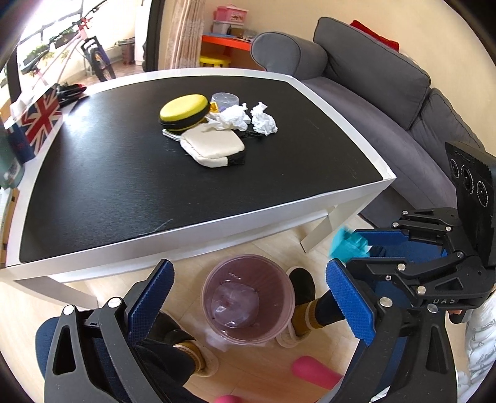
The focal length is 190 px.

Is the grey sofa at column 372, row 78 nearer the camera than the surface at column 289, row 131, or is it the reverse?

the surface at column 289, row 131

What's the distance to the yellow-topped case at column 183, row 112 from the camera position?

21.8 centimeters

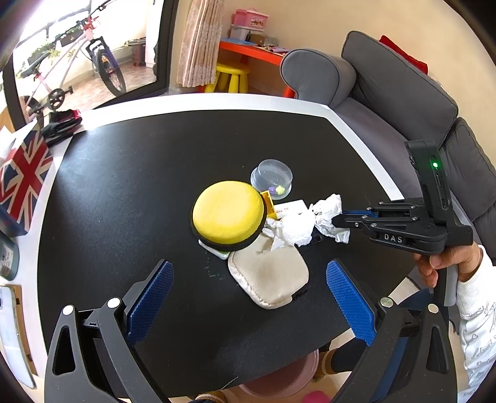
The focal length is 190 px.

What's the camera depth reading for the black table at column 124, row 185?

21.7 centimeters

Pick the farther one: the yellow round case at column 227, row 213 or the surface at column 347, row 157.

the surface at column 347, row 157

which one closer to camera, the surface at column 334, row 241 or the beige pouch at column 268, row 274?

the beige pouch at column 268, row 274

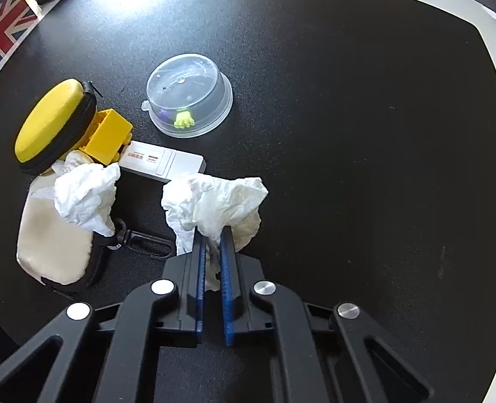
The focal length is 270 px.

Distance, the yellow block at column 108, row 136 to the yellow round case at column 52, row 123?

3.8 centimeters

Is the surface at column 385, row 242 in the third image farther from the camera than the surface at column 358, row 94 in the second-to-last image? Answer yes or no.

no

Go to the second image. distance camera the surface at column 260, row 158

30.1 centimeters

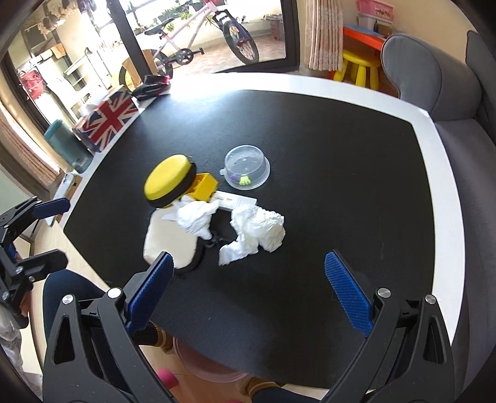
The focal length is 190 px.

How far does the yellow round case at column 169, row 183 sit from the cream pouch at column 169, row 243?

6.7 centimeters

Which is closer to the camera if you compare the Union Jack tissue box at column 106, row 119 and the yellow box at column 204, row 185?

the yellow box

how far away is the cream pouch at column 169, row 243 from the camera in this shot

19.9 centimeters

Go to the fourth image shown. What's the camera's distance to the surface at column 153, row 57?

103.7 centimeters

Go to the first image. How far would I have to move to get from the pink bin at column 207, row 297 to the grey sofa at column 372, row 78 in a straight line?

130.3 centimeters

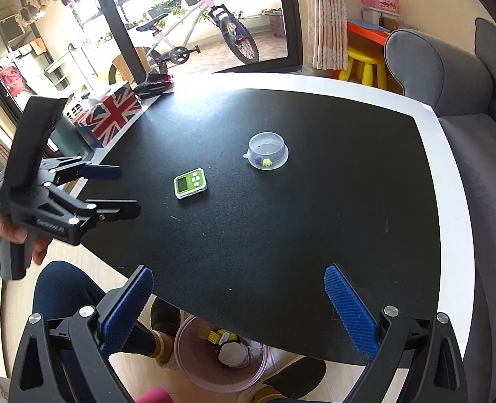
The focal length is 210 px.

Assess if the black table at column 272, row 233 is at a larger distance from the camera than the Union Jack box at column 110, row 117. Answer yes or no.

no

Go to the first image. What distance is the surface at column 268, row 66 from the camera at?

62.0 centimeters

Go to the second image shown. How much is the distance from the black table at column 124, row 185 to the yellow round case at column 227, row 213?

15.9 centimeters

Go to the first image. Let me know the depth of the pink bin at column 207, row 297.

39.2 centimeters

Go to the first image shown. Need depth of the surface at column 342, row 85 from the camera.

87.9 centimeters

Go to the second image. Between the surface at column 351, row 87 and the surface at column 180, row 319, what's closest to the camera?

the surface at column 180, row 319

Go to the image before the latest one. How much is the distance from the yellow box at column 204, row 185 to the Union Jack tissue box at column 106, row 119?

38.0 centimeters

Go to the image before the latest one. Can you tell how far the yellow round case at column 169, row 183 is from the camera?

20.1 centimeters

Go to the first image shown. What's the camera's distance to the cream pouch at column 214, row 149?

22.5 centimeters

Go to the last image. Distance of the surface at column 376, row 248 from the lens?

20.9 centimeters

